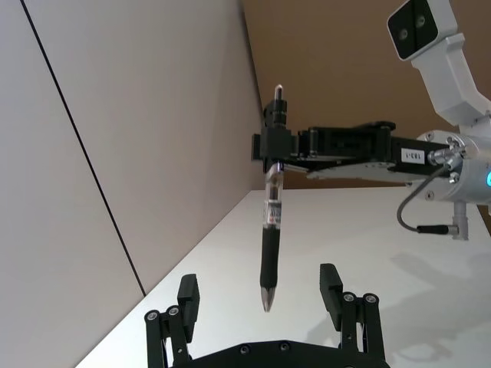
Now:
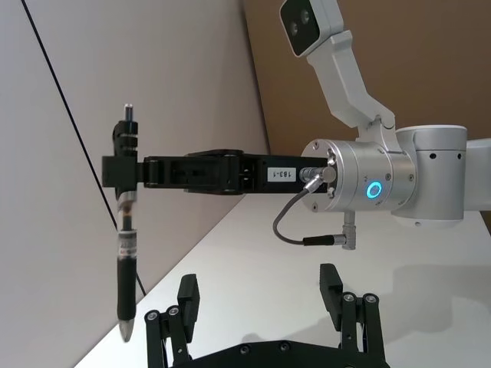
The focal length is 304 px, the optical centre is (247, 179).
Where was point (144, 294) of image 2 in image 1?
[144, 294]
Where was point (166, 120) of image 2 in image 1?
[166, 121]
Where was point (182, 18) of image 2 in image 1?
[181, 19]
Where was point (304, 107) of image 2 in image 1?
[304, 108]
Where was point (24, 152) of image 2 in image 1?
[23, 153]
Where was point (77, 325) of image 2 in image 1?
[76, 326]
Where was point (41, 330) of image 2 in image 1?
[40, 330]
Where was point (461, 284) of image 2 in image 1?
[460, 283]
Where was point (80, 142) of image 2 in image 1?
[80, 143]
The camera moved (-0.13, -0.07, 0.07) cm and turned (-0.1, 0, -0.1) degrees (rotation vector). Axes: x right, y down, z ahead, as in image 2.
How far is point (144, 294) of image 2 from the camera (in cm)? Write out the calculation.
Match in image 1: (144, 294)
Lens distortion: small
Without the rotation = (144, 294) rotated by (0.1, 0, 0.1) degrees = (144, 293)
Disparity in y = 293 - 294 = -1 px, too small to triangulate
Depth ≈ 50.7 cm
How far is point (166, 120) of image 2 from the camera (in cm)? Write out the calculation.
Match in image 1: (166, 121)
Lens distortion: small
Without the rotation = (166, 121) rotated by (0.1, 0, 0.1) degrees = (166, 120)
Disparity in x = 166 - 166 = 0 px, too small to triangulate
Depth ≈ 56.3 cm
